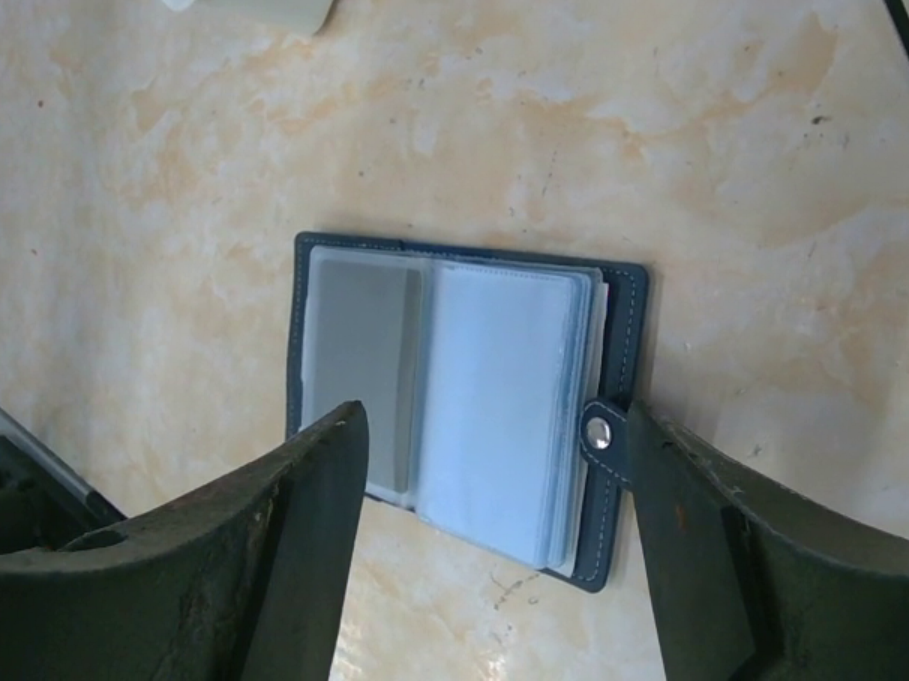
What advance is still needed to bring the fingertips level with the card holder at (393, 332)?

7.5 cm

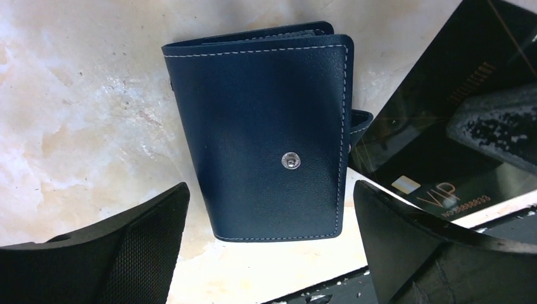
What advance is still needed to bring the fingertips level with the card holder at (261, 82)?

0.9 cm

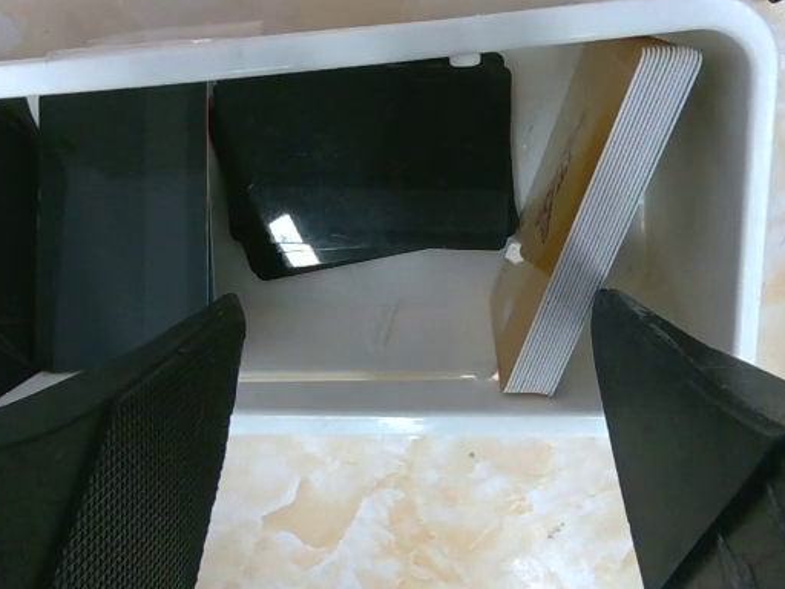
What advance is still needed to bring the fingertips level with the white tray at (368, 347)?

1.6 cm

